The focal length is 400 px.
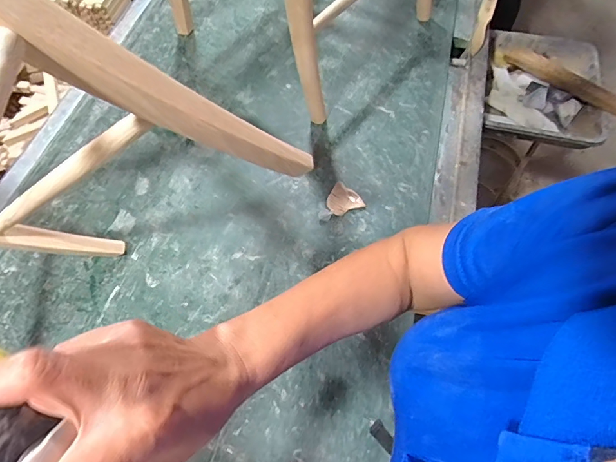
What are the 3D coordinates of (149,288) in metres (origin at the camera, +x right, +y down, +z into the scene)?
(-0.271, 0.099, 0.698)

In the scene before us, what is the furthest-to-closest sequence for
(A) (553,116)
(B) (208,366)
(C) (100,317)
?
(A) (553,116), (C) (100,317), (B) (208,366)

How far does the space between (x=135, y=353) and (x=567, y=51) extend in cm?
127.2

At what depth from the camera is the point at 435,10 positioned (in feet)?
3.278

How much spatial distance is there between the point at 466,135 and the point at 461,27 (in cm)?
35.4

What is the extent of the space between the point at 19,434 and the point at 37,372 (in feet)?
0.080

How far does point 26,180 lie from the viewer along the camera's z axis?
814mm

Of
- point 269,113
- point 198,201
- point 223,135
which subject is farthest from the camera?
point 269,113

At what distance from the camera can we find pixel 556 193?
245 millimetres

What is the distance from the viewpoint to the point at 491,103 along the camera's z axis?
0.990m

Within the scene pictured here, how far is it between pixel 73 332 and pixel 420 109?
2.585ft

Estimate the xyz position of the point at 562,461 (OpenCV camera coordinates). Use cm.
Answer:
(10.7, 9.7, 16.9)

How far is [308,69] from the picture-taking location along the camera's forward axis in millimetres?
743

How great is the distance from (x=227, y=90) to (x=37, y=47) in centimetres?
66.7

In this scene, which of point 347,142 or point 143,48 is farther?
point 143,48

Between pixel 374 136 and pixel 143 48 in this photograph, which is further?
pixel 143 48

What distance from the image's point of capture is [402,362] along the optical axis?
30.9cm

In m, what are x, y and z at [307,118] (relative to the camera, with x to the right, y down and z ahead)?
(-0.002, -0.242, 0.857)

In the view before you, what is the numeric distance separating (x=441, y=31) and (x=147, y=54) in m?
0.721

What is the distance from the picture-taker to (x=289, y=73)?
0.927 meters

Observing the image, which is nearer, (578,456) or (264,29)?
(578,456)

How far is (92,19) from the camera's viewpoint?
1363 mm

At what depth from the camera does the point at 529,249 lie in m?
0.241
